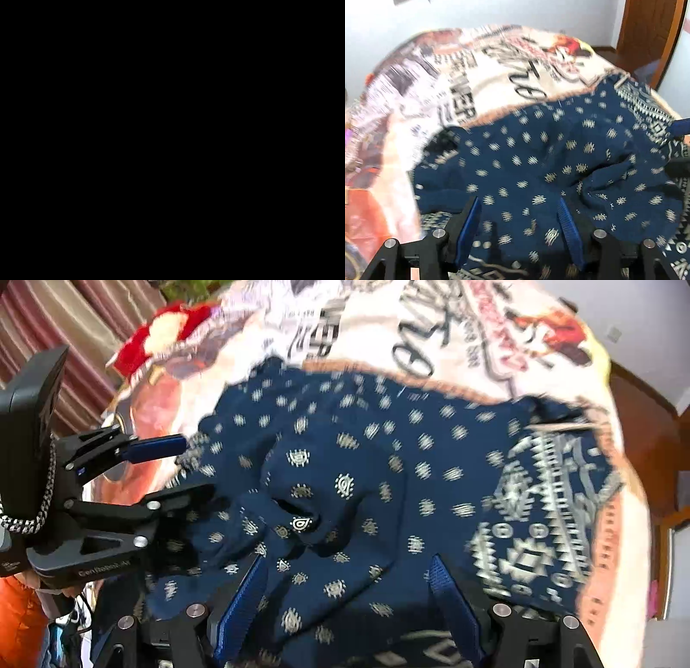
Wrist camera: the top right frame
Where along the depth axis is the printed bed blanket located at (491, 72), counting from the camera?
341 millimetres

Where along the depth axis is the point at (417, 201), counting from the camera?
233 millimetres

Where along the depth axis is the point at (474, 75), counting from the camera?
337 millimetres

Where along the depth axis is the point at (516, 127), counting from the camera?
241 millimetres

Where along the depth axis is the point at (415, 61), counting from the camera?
468 millimetres

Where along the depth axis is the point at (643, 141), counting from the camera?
190 millimetres

